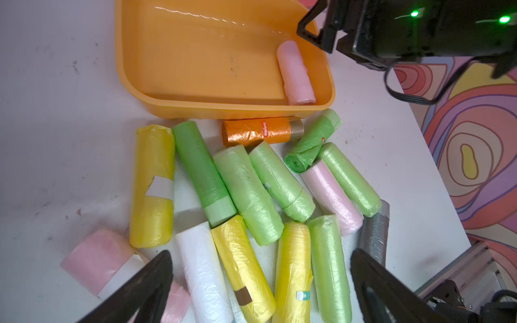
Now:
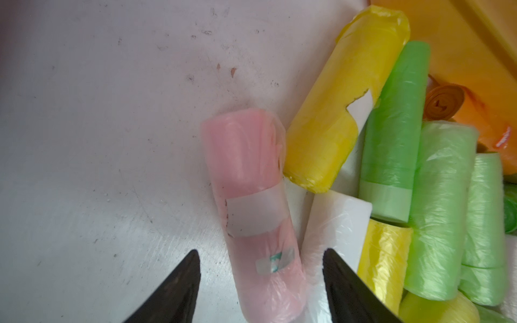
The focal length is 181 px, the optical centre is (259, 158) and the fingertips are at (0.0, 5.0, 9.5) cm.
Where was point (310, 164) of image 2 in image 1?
[148, 235]
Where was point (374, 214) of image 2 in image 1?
[215, 223]
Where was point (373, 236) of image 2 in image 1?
[218, 237]
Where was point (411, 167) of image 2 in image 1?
[220, 184]
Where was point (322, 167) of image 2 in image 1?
[155, 232]
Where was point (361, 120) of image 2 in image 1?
[163, 192]
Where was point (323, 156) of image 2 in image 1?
[152, 227]
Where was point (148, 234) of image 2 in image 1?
out of view
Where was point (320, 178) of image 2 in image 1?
[159, 237]
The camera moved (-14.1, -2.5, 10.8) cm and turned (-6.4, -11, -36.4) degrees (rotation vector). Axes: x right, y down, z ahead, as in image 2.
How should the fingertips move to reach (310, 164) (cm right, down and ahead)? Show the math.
Same point in image 1: (148, 235)
Lens distortion: small
Without the rotation = (148, 235) rotated by (6.4, 11, 36.4) degrees = (176, 147)
Parallax in x = 176 − 310 = -134 px
Pixels from centre = 176 − 259 = -83 px
Depth = (focal length × move right − pixels from centre × move ahead) ÷ parallax = (181 × (-14.1) − (-83) × 10.8) ÷ (-134) = (-2552.1 − (-896.4)) ÷ (-134) = -1655.7 ÷ (-134) = 12.4 cm
Right of the camera = (x − centre x) × depth ÷ focal length = (310 − 259) × 12.4 ÷ 181 = 3.5 cm
Down from the camera = (y − centre y) × depth ÷ focal length = (164 − 158) × 12.4 ÷ 181 = 0.4 cm
Offset = (right, down, depth) − fingertips = (3.5, 0.4, 12.4) − (0.0, 5.0, 9.5) = (3.5, -4.6, 2.9) cm
Between the fingers? no
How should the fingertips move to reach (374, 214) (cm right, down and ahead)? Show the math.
Same point in image 1: (215, 223)
Lens distortion: small
Without the rotation = (215, 223) rotated by (6.4, 11, 36.4) degrees = (227, 174)
Parallax in x = 227 − 374 = -147 px
Pixels from centre = 227 − 259 = -32 px
Depth = (focal length × move right − pixels from centre × move ahead) ÷ parallax = (181 × (-14.1) − (-32) × 10.8) ÷ (-147) = (-2552.1 − (-345.6)) ÷ (-147) = -2206.5 ÷ (-147) = 15.0 cm
Right of the camera ≈ 9.6 cm
Down from the camera ≈ 4.3 cm
Offset = (right, down, depth) − fingertips = (9.6, 4.3, 15.0) − (0.0, 5.0, 9.5) = (9.6, -0.7, 5.5) cm
Between the fingers? no
